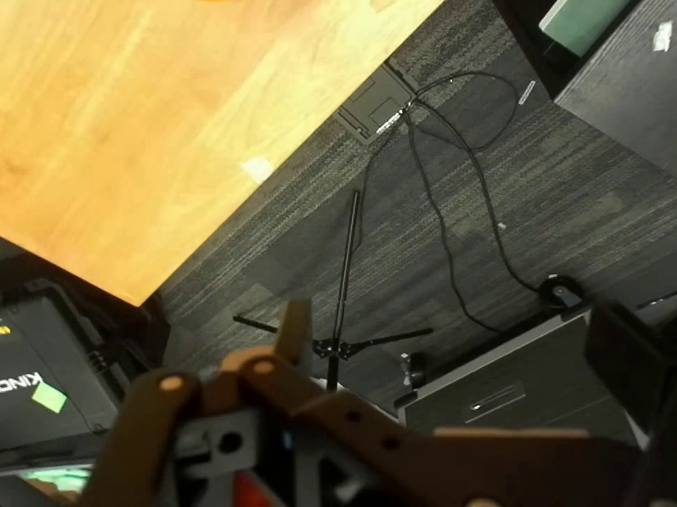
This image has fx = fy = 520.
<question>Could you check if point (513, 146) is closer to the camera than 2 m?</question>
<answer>Yes.</answer>
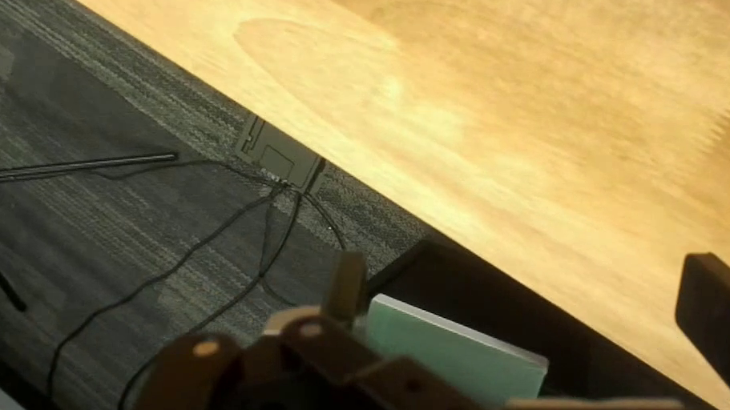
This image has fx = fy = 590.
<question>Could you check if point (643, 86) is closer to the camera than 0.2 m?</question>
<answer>No.</answer>
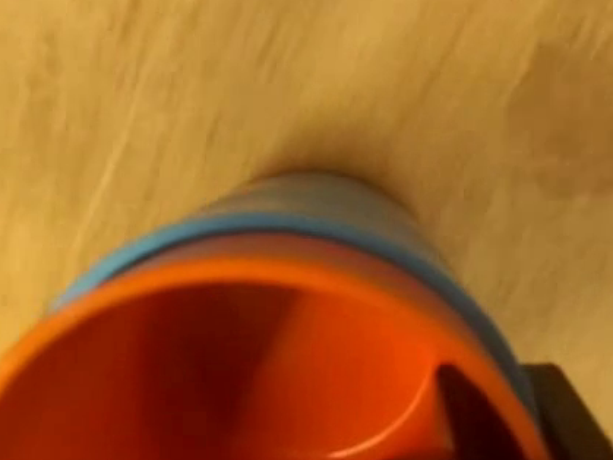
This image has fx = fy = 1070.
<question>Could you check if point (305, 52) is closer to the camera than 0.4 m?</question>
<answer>Yes.</answer>
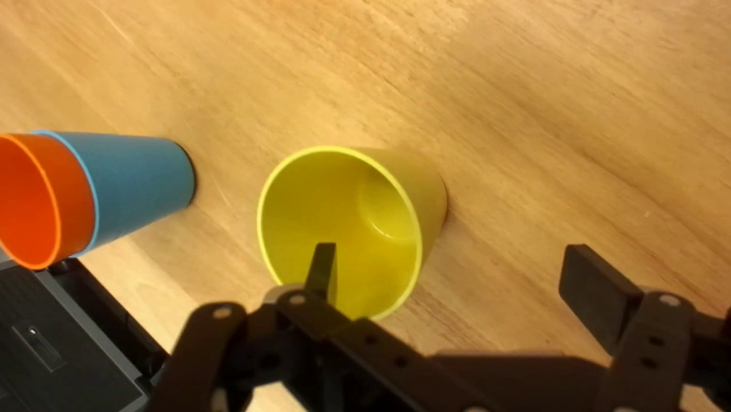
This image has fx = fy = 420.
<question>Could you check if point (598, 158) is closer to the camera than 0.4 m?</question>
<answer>Yes.</answer>
